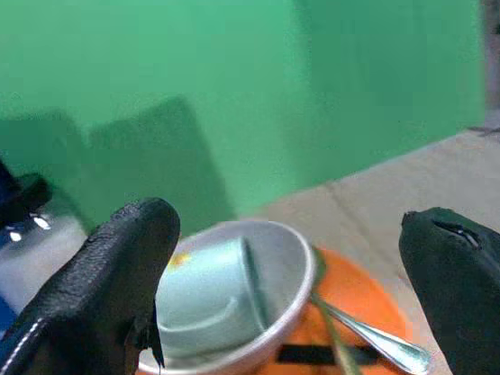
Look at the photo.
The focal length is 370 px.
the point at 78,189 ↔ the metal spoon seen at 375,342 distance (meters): 0.370
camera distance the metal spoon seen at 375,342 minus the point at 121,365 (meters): 0.162
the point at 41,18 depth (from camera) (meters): 0.367
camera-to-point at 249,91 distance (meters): 0.429
